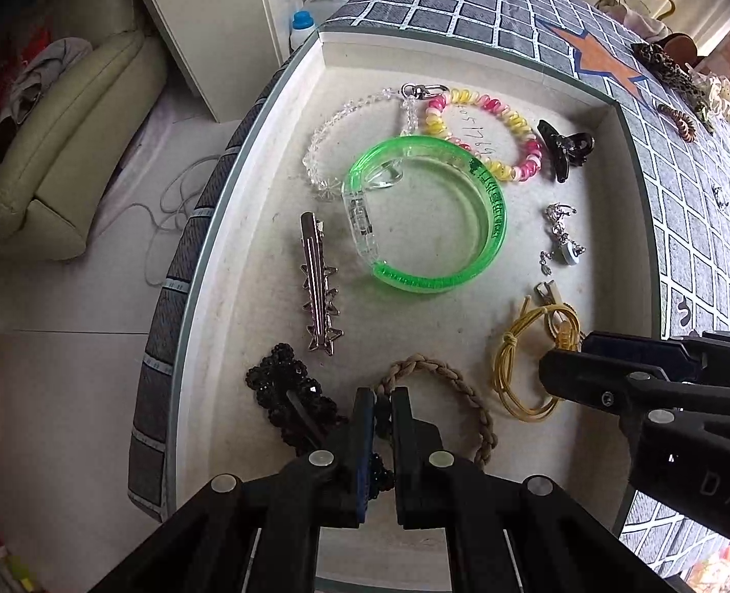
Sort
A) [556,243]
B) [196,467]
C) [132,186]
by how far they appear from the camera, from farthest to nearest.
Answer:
[132,186] > [556,243] > [196,467]

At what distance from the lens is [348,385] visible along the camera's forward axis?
0.134m

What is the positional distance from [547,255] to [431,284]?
7.0 centimetres

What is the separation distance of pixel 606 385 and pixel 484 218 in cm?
10.0

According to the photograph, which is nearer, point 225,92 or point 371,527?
point 371,527

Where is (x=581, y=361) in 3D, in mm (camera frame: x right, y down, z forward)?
(79, 23, 94)

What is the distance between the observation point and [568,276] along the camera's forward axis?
0.462 ft

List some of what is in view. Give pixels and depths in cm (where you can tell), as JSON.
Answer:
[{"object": "silver star clip", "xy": [319, 284], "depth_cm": 13.8}, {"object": "shallow beige tray", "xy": [258, 252], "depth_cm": 15.0}, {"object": "green bangle", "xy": [432, 217]}, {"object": "black beaded hair clip", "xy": [283, 391], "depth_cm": 13.1}, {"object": "yellow cord hair tie", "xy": [524, 370]}, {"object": "grey grid-patterned cloth", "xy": [688, 212]}]

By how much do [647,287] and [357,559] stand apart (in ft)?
0.648

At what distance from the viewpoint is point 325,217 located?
15.1 cm

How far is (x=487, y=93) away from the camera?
170 mm

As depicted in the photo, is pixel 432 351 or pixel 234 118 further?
pixel 234 118

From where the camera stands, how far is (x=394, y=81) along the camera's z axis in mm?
174

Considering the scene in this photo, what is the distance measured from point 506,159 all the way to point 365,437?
0.526 feet

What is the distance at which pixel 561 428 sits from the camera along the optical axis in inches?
4.94

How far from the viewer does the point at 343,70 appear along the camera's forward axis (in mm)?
178

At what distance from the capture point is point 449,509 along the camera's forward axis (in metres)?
0.061

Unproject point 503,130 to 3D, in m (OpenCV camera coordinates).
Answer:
(0.083, -0.103, 0.161)
